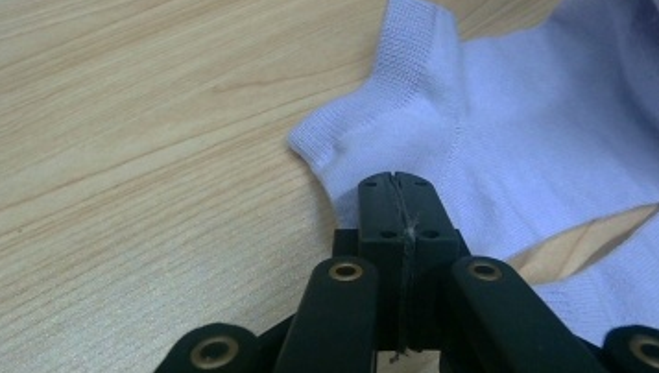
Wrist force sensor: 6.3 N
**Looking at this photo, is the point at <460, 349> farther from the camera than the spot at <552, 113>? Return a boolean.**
false

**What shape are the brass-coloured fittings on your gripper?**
They are round, like rings with a dark centre.

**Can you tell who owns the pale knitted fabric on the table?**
No, I can't tell from the photo who owns it.

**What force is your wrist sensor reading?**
6.3 N

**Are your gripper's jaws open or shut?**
My gripper's jaws are shut, with their tips together.

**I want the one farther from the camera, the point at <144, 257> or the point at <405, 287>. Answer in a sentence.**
Of the point at <144, 257> and the point at <405, 287>, the more distant from the viewpoint is the point at <144, 257>.

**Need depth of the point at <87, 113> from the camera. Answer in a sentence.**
The camera depth at the point at <87, 113> is 5.3 inches.

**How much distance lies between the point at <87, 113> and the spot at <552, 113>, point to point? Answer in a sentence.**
distance from the point at <87, 113> to the spot at <552, 113> is roughly 5.9 inches

